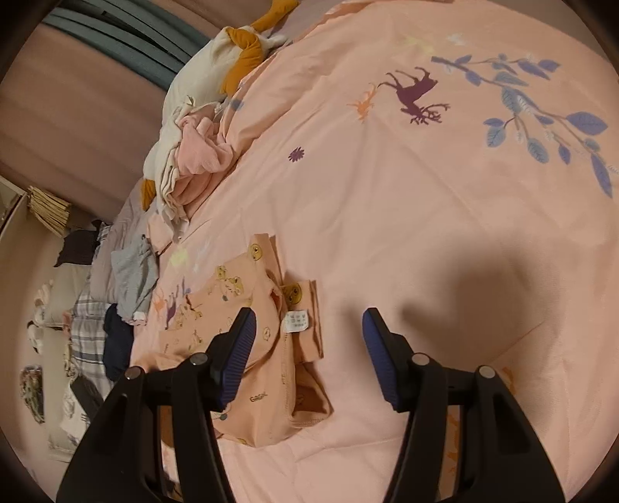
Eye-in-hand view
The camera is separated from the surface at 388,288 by 0.18 meters.
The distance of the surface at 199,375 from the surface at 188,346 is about 0.35 meters.
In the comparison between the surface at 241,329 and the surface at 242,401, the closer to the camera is the surface at 241,329.
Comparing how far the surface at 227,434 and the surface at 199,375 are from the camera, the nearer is the surface at 199,375.
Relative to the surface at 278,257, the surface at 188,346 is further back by 0.07 meters.
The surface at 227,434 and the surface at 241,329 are 0.22 meters apart.
